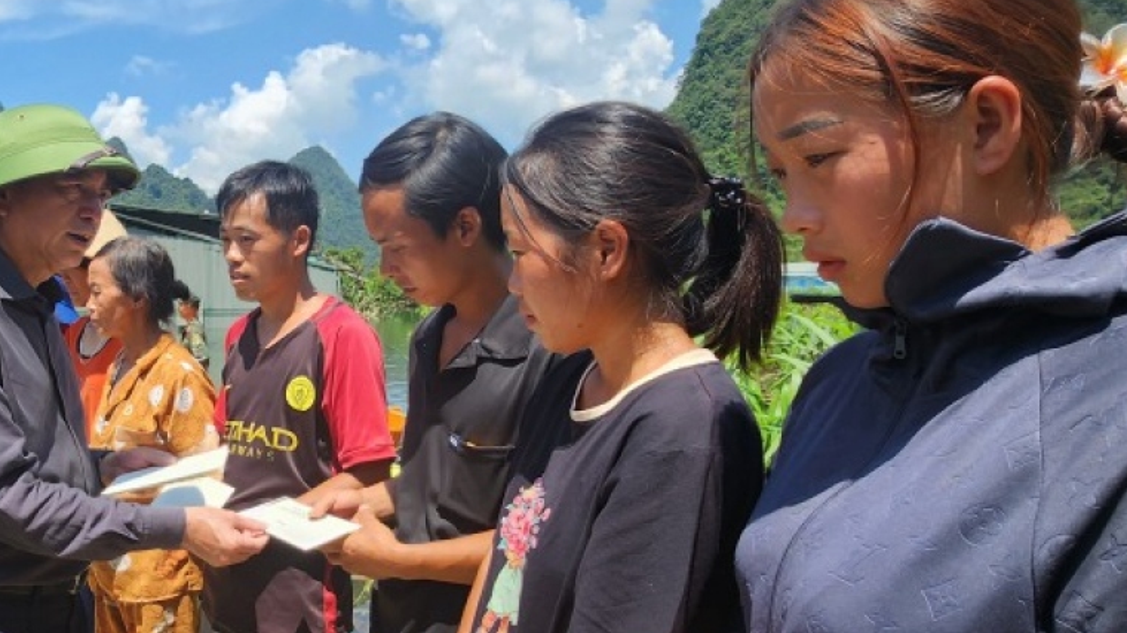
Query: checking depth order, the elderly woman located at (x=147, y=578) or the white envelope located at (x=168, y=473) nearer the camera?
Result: Closer: the white envelope
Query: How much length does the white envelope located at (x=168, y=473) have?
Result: It's about 0.8 feet long.
